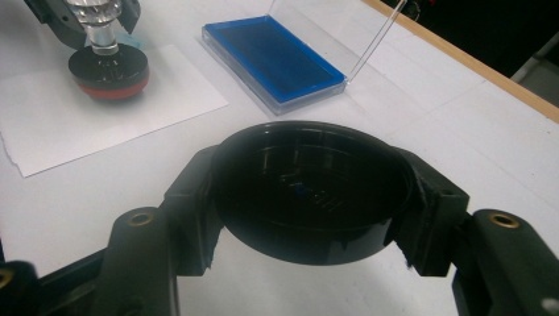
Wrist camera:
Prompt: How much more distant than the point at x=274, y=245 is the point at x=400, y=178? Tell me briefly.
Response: 0.020 m, approximately.

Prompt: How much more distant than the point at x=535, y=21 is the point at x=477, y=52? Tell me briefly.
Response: 0.217 m, approximately.

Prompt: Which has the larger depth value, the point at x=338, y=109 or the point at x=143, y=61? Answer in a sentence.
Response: The point at x=338, y=109 is further.

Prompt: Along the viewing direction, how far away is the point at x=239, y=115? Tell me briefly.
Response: Maybe 0.243 m.

